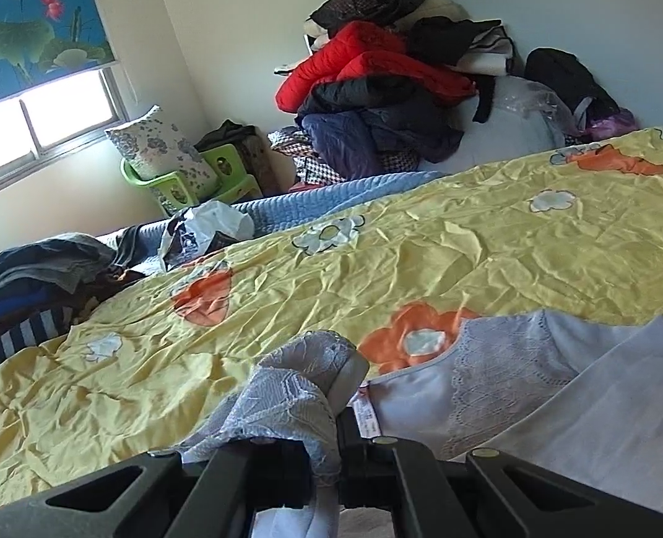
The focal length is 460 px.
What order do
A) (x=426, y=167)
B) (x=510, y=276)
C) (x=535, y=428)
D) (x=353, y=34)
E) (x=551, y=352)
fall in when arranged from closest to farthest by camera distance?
(x=535, y=428) < (x=551, y=352) < (x=510, y=276) < (x=353, y=34) < (x=426, y=167)

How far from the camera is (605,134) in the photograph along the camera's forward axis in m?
1.45

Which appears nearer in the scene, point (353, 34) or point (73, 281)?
point (73, 281)

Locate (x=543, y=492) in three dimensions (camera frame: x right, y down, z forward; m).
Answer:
(0.041, 0.042, 0.075)

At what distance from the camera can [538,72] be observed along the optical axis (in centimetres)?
162.7

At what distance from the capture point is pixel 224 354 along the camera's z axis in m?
0.42

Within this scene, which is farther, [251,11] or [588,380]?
[251,11]

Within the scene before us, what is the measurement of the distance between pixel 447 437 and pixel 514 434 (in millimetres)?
38

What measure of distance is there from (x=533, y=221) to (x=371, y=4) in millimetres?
1339

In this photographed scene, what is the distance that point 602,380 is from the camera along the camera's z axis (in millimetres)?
226

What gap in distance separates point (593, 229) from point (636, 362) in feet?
0.72

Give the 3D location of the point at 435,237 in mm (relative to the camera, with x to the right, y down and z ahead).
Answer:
(116, -37, 512)

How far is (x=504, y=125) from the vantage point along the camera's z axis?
1.46 m

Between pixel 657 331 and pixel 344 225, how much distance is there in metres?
0.45

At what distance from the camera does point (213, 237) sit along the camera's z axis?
77.1 centimetres

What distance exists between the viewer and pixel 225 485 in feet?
0.26

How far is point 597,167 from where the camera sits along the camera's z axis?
1.793 feet
